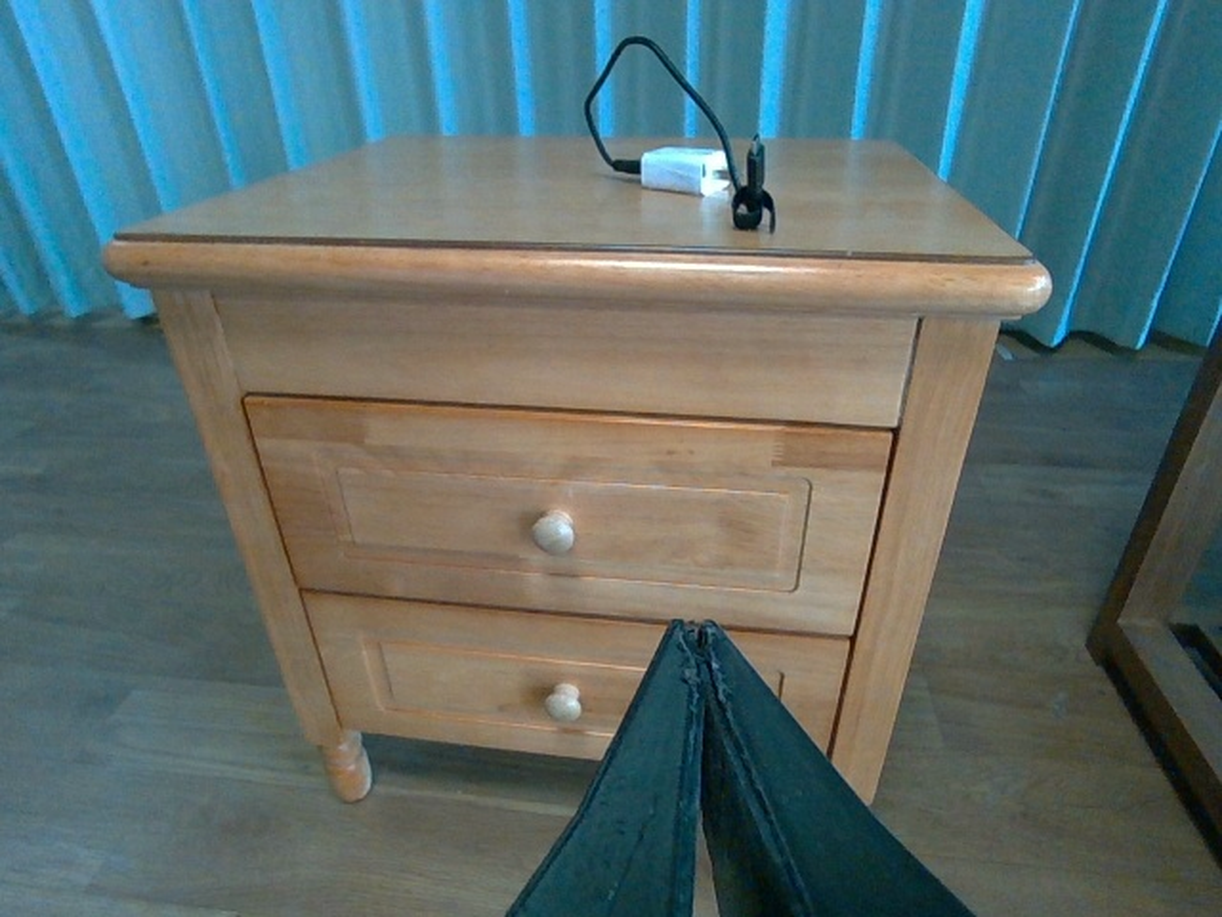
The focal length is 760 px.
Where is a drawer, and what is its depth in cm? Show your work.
Location: (732, 524)
Opposite edges: (269, 489), (871, 534)
Apparent size = sqrt((871 - 269)^2 + (534 - 489)^2) = 604 px
Real size ≈ 36.9 cm
Distance from the camera = focal length * real size / apparent size = 760 * 36.9 / 604 = 46.4 cm
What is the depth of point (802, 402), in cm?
39.8
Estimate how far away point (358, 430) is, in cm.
44.7
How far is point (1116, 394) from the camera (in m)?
1.36
